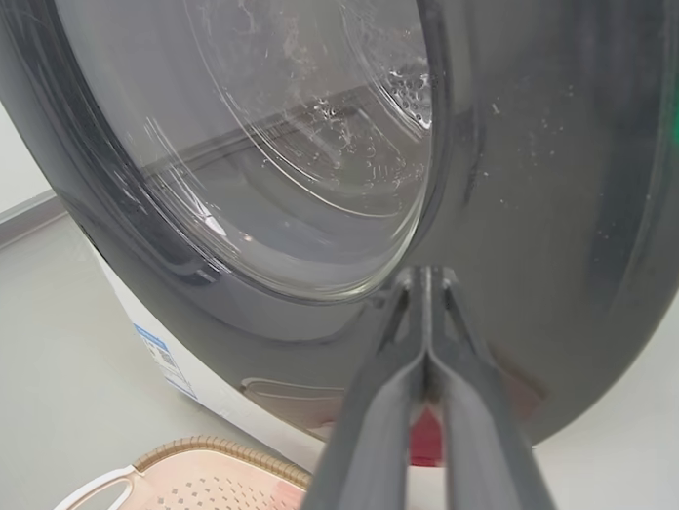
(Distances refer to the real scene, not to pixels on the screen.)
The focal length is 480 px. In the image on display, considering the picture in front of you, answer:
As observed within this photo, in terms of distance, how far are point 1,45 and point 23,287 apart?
2.011 feet

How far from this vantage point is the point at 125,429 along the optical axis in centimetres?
63.0

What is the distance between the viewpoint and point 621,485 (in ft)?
0.696

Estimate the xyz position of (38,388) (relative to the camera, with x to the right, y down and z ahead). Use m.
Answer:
(-0.395, 0.176, 0.689)

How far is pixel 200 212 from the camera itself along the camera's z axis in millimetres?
388

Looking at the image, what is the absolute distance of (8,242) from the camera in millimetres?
952

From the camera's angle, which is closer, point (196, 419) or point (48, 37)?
point (48, 37)

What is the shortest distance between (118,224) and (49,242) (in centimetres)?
65.5

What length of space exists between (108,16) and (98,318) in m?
0.560

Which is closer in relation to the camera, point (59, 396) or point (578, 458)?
point (578, 458)

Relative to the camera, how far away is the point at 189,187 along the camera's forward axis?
390mm

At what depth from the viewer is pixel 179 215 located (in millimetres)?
389

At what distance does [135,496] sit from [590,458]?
0.392 m

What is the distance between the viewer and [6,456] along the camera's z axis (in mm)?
614

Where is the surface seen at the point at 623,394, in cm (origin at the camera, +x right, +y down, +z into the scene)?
(11.7, 5.8, 18.6)

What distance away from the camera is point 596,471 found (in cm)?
21.8

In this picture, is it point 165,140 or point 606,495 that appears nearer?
point 606,495

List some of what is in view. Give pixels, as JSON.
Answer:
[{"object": "washing machine door", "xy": [563, 180]}]
